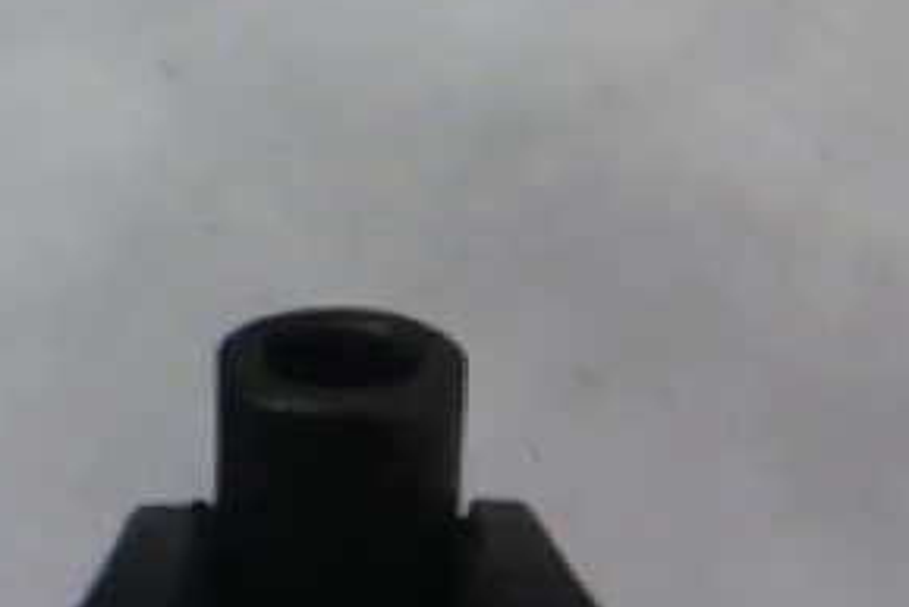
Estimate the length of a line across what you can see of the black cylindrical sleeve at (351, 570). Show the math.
True span ≈ 1.7 cm
Edge pixels: (213, 565), (455, 575)
Apparent span = √((455 − 213)² + (575 − 565)²) = 242 px
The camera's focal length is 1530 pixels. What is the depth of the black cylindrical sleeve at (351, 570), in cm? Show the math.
Depth = focal length × true span ÷ apparent span = 1530 × 1.7 ÷ 242 = 10.7 cm
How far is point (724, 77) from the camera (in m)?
0.249
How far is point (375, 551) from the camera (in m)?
0.103
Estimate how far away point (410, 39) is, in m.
0.272
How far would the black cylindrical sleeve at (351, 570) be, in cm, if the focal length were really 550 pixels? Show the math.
Depth = focal length × true span ÷ apparent span = 550 × 1.7 ÷ 242 = 3.9 cm
